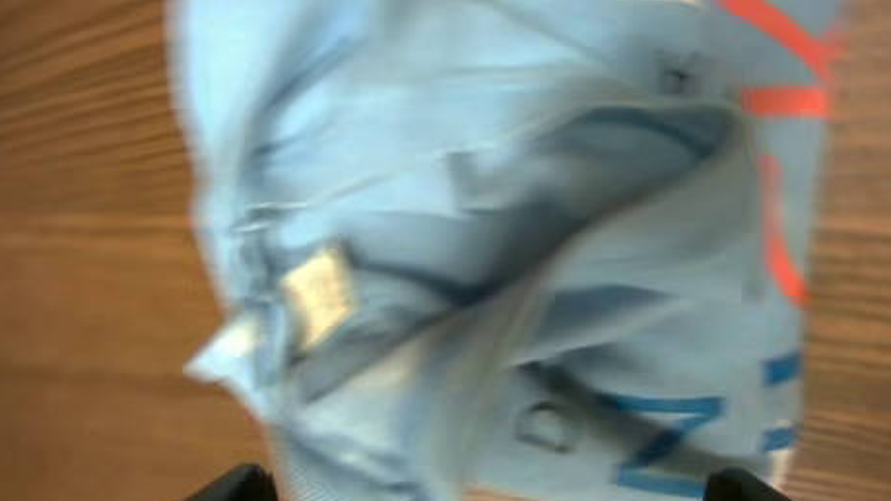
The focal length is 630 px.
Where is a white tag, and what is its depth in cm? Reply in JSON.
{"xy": [319, 280], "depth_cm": 20.3}
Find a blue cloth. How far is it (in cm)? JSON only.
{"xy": [464, 119], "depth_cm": 18.0}
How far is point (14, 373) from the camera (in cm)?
31.0
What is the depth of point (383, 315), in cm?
19.8
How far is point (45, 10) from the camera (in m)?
0.26
